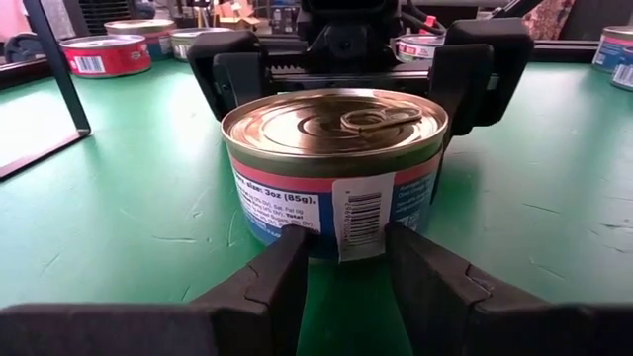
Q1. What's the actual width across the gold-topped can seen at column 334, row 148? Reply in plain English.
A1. Approximately 70 mm.

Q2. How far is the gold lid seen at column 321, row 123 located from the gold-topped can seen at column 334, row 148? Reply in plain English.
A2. It's about 27 mm.

